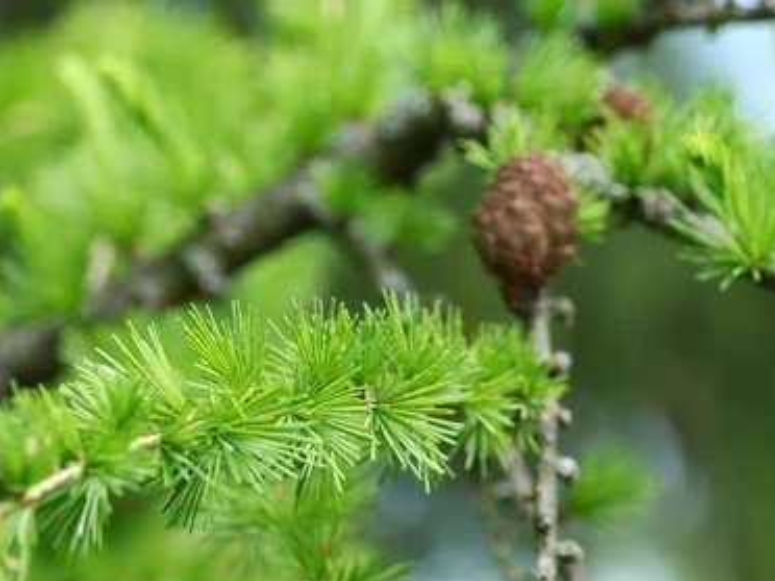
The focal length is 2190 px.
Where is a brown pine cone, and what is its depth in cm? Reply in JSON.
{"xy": [526, 225], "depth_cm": 43.6}
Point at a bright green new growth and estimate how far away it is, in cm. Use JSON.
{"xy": [211, 430], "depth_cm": 36.4}
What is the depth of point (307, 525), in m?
0.425
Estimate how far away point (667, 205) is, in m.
0.461
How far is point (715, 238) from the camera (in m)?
0.429
